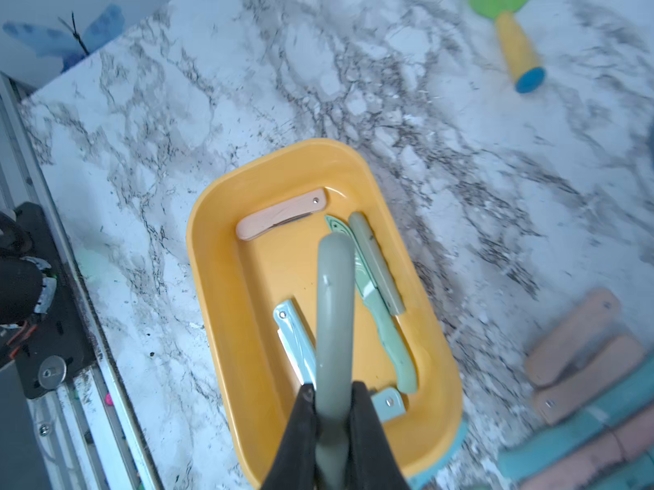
please estimate depth for the yellow storage box located at [210, 271]
Give it in centimetres.
23.4
Need depth of the tabletop located at [312, 84] from the camera. Give it in centimetres.
31.8
If I'm looking through this camera, how far away is the surface at [131, 323] in centimetres?
28.3
Check if the surface at [231, 341] is closer to camera than the surface at [430, 139]. (Y/N)
Y.
Tell me if the surface at [75, 376] is nearer to the camera than 54 centimeters. (Y/N)
Y.
What distance is there between the surface at [75, 376] and the yellow storage box located at [210, 271] in centimetres?
18.7
How far away does the surface at [325, 437] sit from the point where this was shot in centimetres?
7.6
